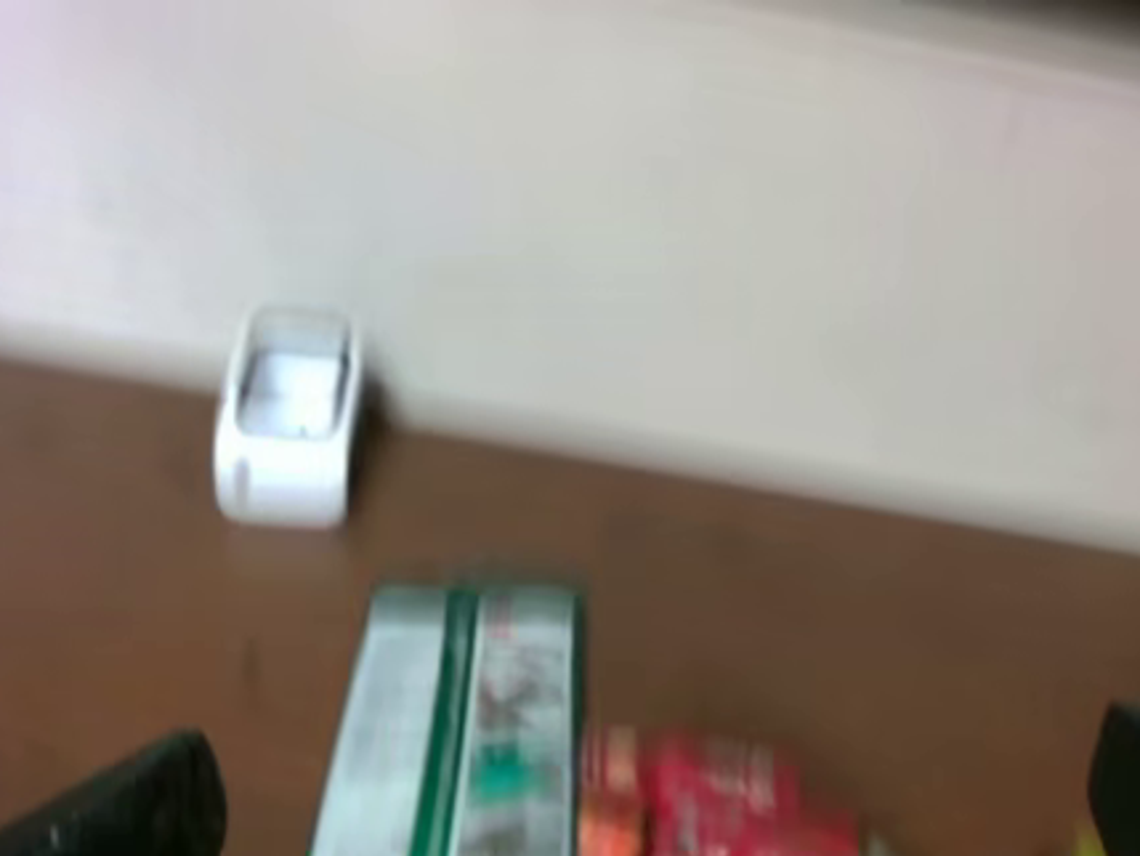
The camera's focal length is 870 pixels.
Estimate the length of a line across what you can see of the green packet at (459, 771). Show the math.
True size ~ 13.3 cm
Opposite edges: (332, 769), (576, 774)
Size in pixels = sqrt((576 - 332)**2 + (774 - 769)**2) = 244 px
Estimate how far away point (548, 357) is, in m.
0.696
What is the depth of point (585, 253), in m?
0.641
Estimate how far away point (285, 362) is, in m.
0.630
